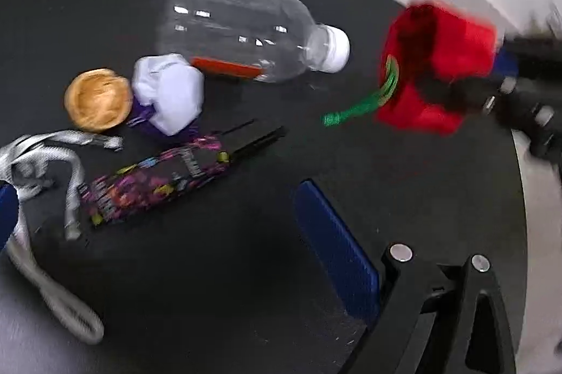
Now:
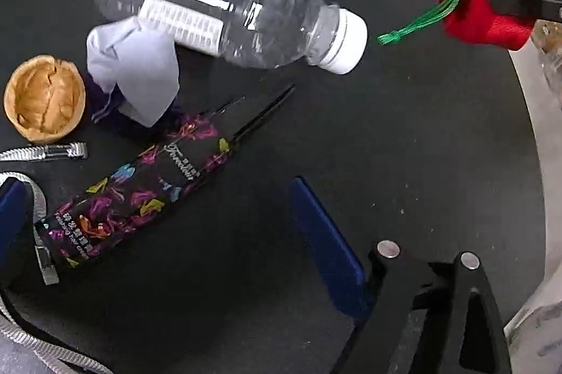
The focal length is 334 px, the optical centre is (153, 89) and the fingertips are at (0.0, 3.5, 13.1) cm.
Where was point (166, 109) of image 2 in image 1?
[186, 125]
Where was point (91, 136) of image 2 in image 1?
[127, 134]
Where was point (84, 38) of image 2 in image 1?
[135, 62]
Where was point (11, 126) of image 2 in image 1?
[68, 115]
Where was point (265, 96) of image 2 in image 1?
[265, 131]
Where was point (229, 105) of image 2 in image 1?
[236, 130]
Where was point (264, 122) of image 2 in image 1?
[260, 147]
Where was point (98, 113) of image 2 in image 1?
[135, 119]
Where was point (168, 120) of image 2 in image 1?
[185, 133]
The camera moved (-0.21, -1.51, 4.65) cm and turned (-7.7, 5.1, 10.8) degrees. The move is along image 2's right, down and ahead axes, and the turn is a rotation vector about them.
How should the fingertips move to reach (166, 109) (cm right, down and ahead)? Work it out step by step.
Same point in image 1: (186, 125)
Lens distortion: small
Corrected for the turn = (186, 125) rotated by (7.7, -5.1, -10.8) degrees = (158, 76)
Disparity in y = 76 - 109 = -33 px
Pixels from centre = 76 - 89 = -13 px
Depth = (focal length × move down - pixels from centre × move ahead) / disparity = (334 × (-1.51) - (-13) × 4.65) / (-33) = (-504.34 - (-60.45)) / (-33) = -443.89 / (-33) = 13.5 cm
Right of the camera = (x - centre x) × depth / focal length = (166 - 153) × 13.5 / 334 = 0.5 cm
Down from the camera = (y - centre y) × depth / focal length = (109 - 89) × 13.5 / 334 = 0.8 cm
From the fingertips = (right, down, depth) - fingertips = (0.5, 0.8, 13.5) - (0.0, 3.5, 13.1) = (0.5, -2.7, 0.4) cm
Between the fingers? no
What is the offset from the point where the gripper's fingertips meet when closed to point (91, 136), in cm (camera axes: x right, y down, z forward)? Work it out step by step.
Same point in image 1: (127, 134)
Lens distortion: small
Corrected for the turn = (127, 134) rotated by (7.7, -5.1, -10.8) degrees = (102, 96)
Disparity in y = 96 - 136 = -40 px
Pixels from centre = 96 - 89 = 7 px
Depth = (focal length × move down - pixels from centre × move ahead) / disparity = (334 × (-1.51) - 7 × 4.65) / (-40) = (-504.34 - 32.55) / (-40) = -536.89 / (-40) = 13.4 cm
Right of the camera = (x - centre x) × depth / focal length = (91 - 153) × 13.4 / 334 = -2.5 cm
Down from the camera = (y - centre y) × depth / focal length = (136 - 89) × 13.4 / 334 = 1.9 cm
From the fingertips = (right, down, depth) - fingertips = (-2.5, 1.9, 13.4) - (0.0, 3.5, 13.1) = (-2.5, -1.6, 0.3) cm
Between the fingers? maybe
